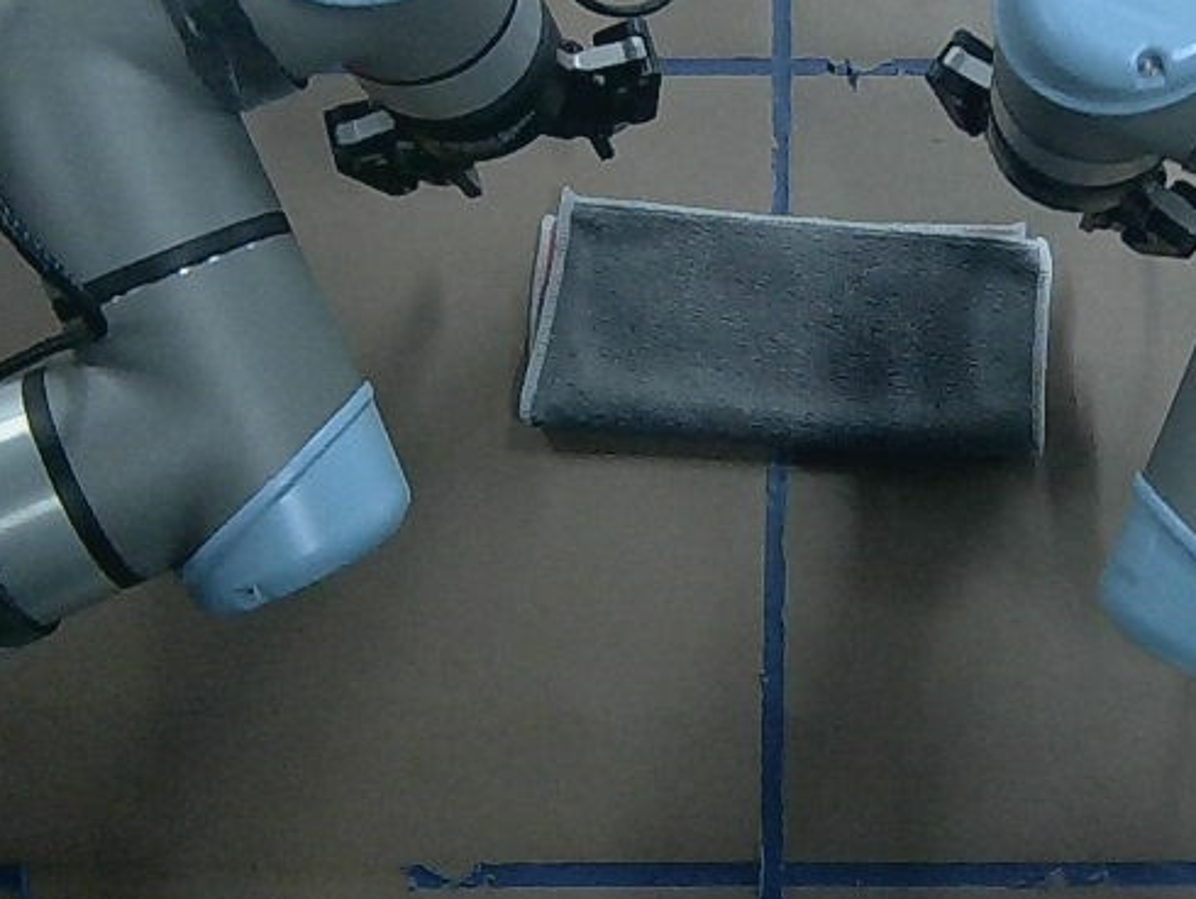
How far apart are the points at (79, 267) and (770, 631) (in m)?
0.386
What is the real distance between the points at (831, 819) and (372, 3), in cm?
43.1
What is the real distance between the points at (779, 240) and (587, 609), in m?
0.202
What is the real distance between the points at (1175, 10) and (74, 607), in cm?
37.4
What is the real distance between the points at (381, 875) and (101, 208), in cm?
38.1
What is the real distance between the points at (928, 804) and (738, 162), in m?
0.329
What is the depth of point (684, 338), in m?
0.836
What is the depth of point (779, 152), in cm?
88.0
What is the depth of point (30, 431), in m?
0.503
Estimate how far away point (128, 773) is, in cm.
76.5
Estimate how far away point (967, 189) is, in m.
0.875
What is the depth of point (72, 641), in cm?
79.0
